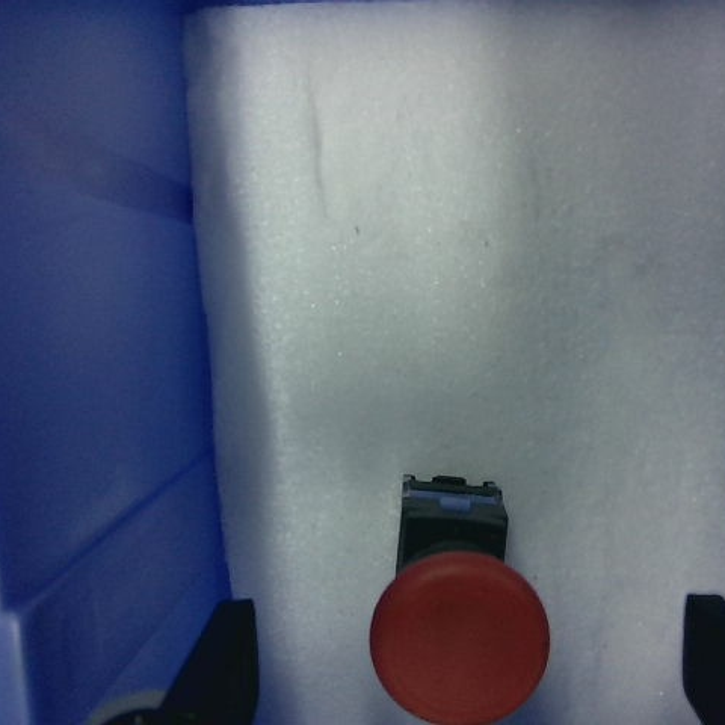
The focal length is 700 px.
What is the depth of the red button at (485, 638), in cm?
16.8
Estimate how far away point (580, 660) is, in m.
0.25
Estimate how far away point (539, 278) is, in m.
0.23
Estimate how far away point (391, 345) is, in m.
0.24
